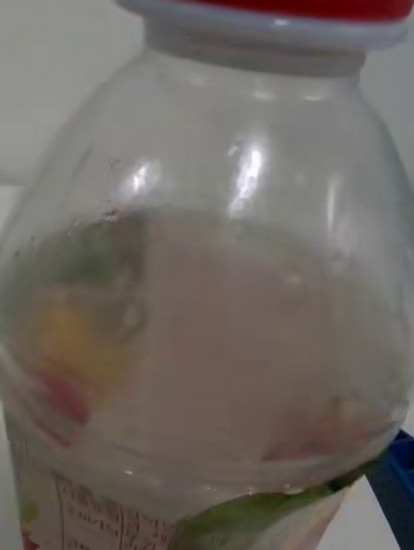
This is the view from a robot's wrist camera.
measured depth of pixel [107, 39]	35.6 centimeters
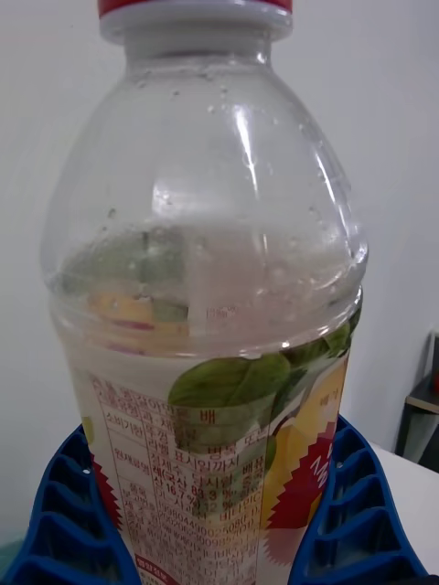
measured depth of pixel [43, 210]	23.7 centimeters
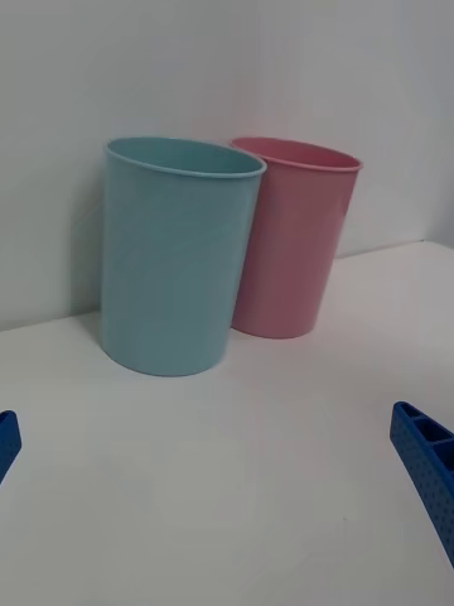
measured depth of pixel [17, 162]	48.2 centimeters
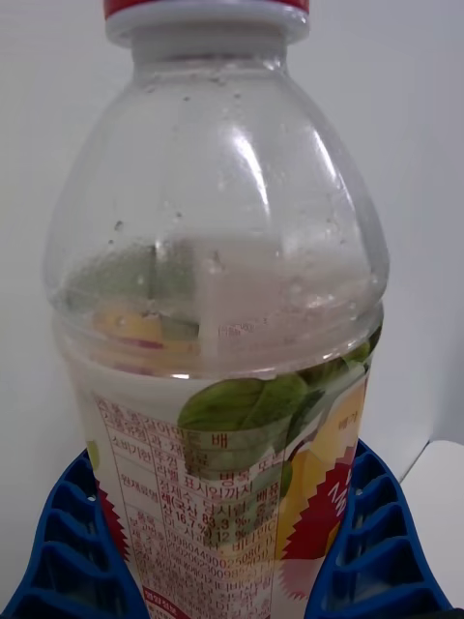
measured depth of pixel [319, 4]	23.4 centimeters
